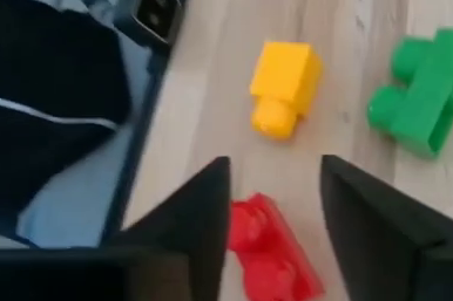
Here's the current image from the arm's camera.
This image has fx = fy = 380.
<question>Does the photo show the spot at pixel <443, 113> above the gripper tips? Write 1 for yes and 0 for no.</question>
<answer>1</answer>
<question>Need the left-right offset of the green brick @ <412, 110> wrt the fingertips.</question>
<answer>Right 7.6 cm</answer>
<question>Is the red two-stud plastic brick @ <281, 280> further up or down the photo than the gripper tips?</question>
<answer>Down</answer>
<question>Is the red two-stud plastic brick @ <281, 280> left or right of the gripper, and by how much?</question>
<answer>Right 1.1 cm</answer>
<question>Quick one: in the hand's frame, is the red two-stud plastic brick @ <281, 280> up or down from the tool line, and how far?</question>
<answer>Down 9.4 cm</answer>
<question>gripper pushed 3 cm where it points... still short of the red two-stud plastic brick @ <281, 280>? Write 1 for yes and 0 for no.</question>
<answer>1</answer>
